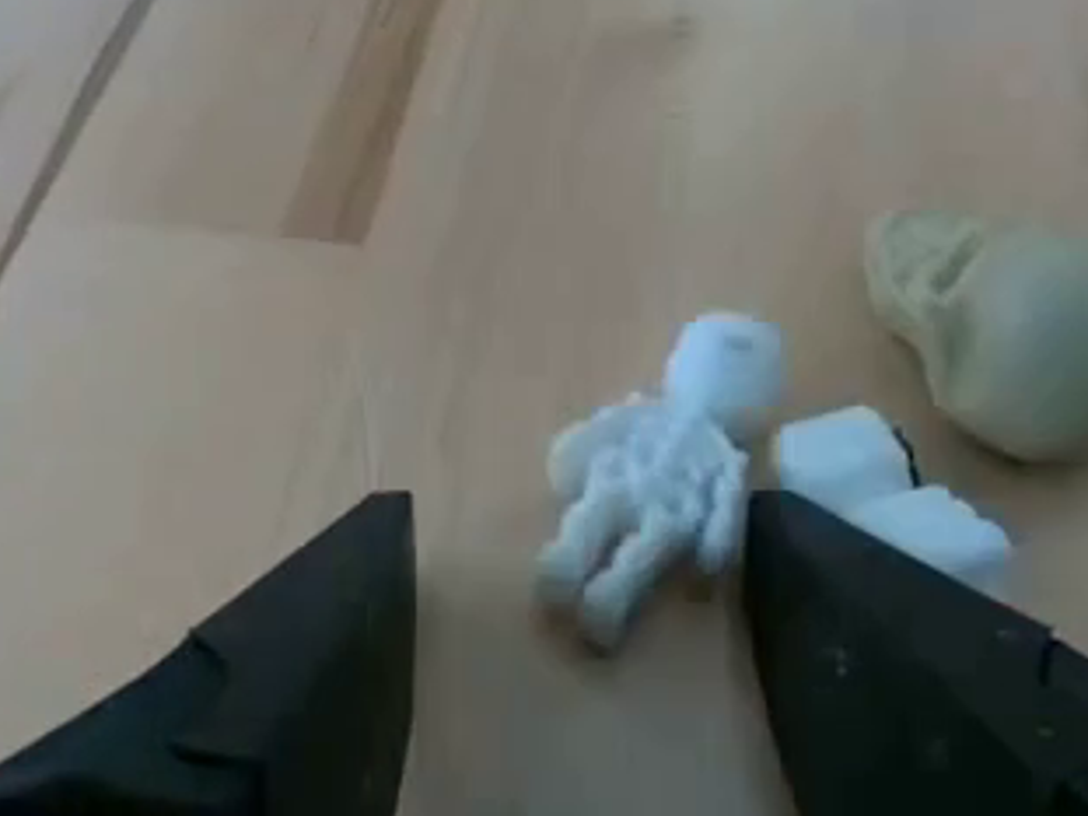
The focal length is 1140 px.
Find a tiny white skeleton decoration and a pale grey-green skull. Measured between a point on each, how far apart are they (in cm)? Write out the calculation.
Tiny white skeleton decoration: pixel (648, 464), depth ~ 10.9 cm
Pale grey-green skull: pixel (1019, 302), depth ~ 10.8 cm
Gap in the image plane ~ 3.8 cm
Depth gap = 10.9 - 10.8 = 0.1 cm
Total distance = sqrt(gap in the image plane**2 + depth gap**2) = sqrt(3.8**2 + 0.1**2) = 3.8 cm
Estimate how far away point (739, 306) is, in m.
0.130
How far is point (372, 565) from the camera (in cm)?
8.8
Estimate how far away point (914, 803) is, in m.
0.074
